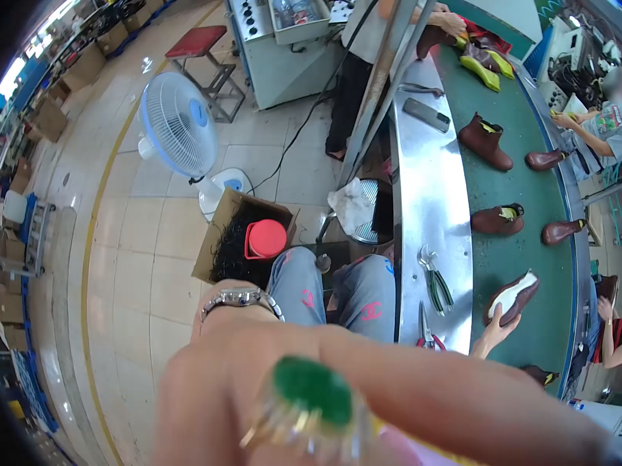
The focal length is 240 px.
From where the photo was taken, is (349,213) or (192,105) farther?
(349,213)

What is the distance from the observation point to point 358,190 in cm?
89.6

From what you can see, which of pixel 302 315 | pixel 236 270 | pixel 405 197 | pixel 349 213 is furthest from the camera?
pixel 236 270

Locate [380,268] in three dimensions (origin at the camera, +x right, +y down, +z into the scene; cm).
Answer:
(17.0, 8.9, 56.8)

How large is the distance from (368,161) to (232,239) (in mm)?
929

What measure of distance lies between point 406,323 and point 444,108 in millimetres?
743

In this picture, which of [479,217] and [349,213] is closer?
[479,217]

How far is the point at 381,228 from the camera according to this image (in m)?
0.881

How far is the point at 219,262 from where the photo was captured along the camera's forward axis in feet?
3.583

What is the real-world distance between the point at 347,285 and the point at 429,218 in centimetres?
29.0

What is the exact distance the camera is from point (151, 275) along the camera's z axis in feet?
4.259

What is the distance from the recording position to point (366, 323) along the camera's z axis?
1.734 ft

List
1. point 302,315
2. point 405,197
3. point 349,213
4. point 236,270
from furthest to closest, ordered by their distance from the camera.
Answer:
1. point 236,270
2. point 349,213
3. point 405,197
4. point 302,315

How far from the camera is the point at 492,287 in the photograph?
56.5cm

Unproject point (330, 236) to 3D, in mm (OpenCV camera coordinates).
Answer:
(117, 18, 1437)

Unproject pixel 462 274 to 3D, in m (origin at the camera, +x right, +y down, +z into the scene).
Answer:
(0.415, 0.116, 0.553)

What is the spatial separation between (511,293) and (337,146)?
1193mm

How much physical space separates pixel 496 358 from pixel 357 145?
772mm

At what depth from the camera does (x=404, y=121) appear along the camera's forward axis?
2.181 feet

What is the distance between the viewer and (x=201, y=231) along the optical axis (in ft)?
4.493

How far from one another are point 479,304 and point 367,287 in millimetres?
369

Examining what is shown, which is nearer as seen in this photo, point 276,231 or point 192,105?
point 192,105

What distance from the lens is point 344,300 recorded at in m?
0.624
